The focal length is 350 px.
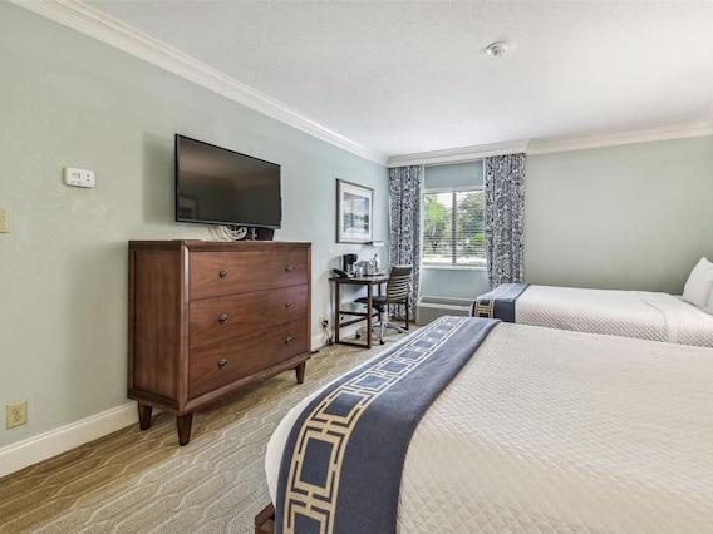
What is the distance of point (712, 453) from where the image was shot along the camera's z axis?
0.81 metres

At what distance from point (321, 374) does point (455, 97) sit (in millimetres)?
2791

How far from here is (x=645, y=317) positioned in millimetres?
2439

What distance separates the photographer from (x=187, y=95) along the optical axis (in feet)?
8.69

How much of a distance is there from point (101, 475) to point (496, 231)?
4.56m

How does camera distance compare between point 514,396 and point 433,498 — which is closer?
point 433,498

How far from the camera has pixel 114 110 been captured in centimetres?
223

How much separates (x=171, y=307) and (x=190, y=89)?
1683 mm

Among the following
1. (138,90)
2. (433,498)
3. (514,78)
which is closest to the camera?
(433,498)

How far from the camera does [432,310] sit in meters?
5.14

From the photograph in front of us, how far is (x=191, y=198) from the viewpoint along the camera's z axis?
2484 millimetres

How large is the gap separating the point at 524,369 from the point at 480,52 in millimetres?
2174

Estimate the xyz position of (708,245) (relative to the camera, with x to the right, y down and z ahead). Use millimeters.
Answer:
(3851, -239, 3704)

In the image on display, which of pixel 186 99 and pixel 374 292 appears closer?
pixel 186 99

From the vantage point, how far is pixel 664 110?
11.1ft

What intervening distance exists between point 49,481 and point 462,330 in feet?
7.31

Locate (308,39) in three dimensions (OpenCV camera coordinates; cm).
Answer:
(-31, -149, 231)

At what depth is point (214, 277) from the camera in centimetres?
219

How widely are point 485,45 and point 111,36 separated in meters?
2.38

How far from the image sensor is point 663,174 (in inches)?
153

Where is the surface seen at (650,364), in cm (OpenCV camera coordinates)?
(124, 41, 143)

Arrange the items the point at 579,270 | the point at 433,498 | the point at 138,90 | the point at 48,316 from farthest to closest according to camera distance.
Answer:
the point at 579,270
the point at 138,90
the point at 48,316
the point at 433,498

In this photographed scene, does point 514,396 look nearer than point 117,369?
Yes
